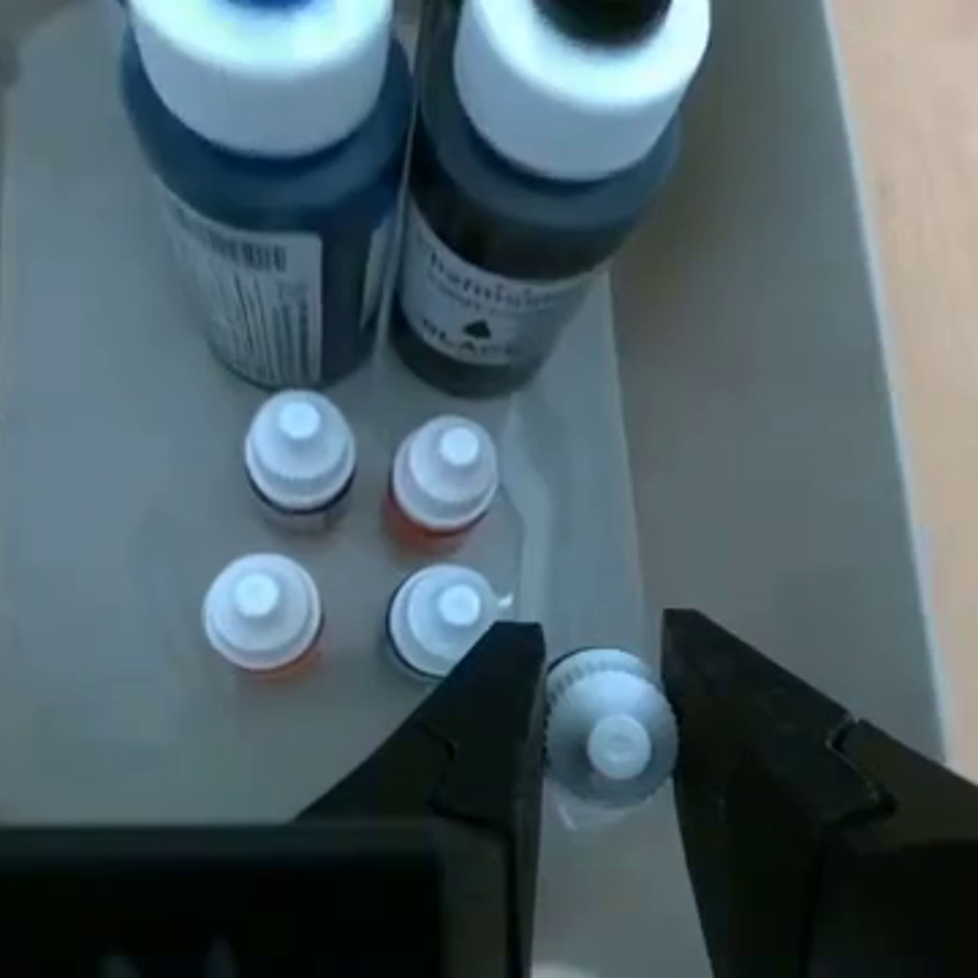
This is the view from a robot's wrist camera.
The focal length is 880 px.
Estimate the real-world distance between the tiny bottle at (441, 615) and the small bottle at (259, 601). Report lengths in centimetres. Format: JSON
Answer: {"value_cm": 2.8}
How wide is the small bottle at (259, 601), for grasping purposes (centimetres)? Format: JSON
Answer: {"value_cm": 1.7}
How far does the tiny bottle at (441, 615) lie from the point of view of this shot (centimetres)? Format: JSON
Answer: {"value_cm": 14.0}
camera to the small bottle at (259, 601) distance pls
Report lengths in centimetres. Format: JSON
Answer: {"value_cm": 12.7}
